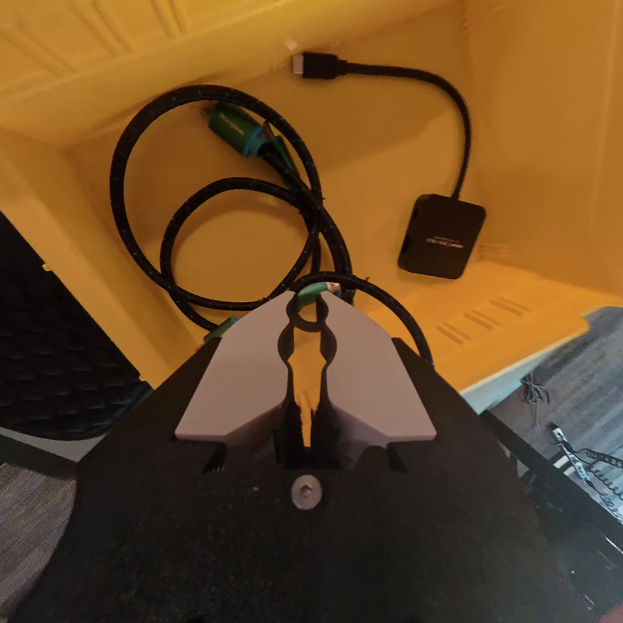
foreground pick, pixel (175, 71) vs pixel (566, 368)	pixel (175, 71)
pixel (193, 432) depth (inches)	2.5
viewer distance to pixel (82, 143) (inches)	5.8
